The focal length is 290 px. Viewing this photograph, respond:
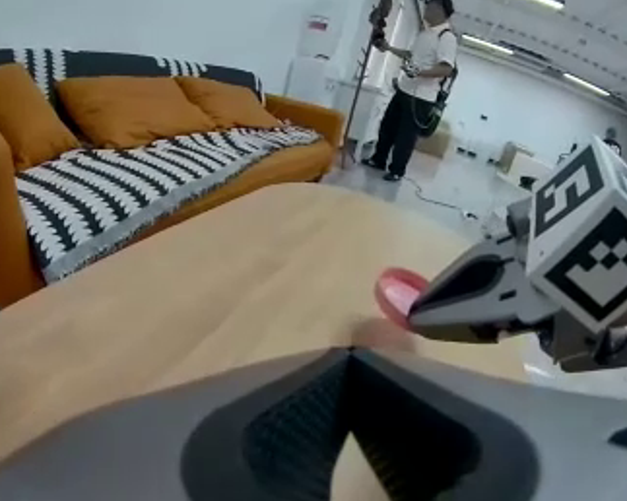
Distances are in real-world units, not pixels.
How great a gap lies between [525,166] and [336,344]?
4826mm

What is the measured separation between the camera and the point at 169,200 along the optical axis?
708 millimetres

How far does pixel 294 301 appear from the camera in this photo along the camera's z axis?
1.105 ft

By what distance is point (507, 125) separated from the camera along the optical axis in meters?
4.231

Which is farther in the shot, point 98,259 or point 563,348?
point 98,259

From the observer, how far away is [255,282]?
1.149 ft

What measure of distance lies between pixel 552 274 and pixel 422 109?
263.6cm

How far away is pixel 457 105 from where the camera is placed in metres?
4.382

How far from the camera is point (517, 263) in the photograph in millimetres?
185

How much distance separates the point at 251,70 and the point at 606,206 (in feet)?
6.480

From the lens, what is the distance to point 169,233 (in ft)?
1.274

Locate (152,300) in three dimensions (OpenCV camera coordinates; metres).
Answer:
(-0.165, 0.053, 0.288)

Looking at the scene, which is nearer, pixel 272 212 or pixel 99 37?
pixel 272 212

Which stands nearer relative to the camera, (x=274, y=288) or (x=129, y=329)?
(x=129, y=329)

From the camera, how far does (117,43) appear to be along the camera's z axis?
34.66 inches

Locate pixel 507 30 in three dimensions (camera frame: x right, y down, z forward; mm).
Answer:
(3359, -3792, 3591)

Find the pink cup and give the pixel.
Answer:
(400, 294)

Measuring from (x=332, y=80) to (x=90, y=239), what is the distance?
6.932 ft

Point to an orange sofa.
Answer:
(113,150)
